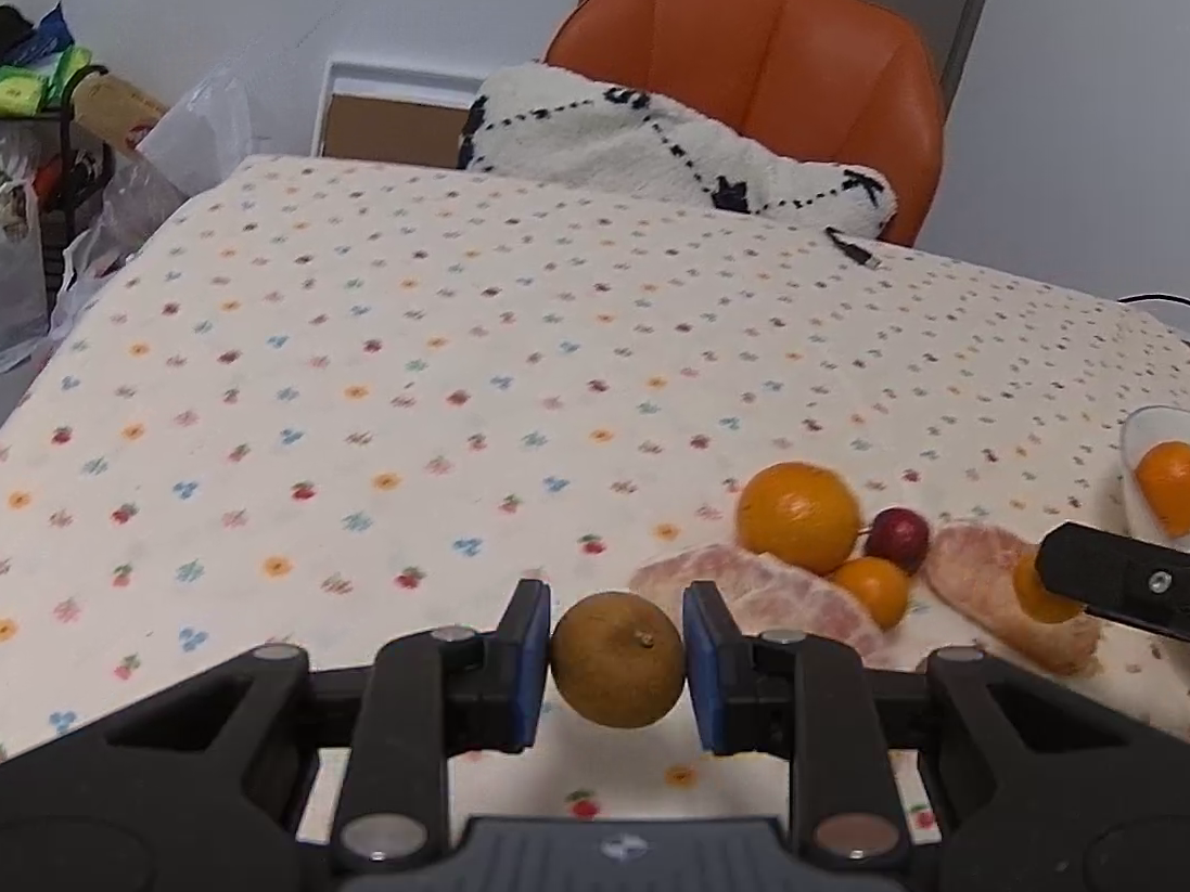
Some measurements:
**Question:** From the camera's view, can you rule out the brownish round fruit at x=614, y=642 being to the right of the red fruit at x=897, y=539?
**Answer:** Yes

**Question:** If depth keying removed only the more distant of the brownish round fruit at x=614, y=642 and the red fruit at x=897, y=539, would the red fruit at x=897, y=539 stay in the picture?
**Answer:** No

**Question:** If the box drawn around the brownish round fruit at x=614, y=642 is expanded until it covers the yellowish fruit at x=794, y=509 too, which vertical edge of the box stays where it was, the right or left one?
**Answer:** Left

